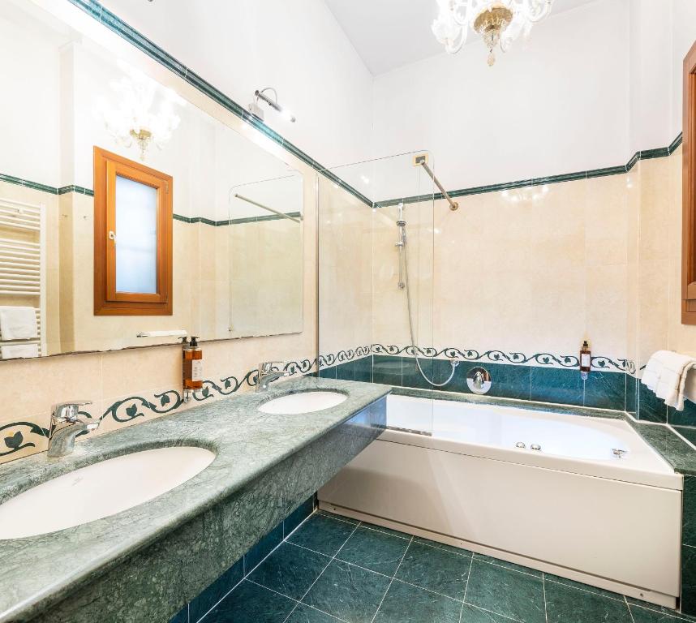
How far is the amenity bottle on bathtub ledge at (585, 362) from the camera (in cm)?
230.3
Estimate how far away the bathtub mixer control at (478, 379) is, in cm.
260.4
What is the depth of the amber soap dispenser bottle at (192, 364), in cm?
133.6
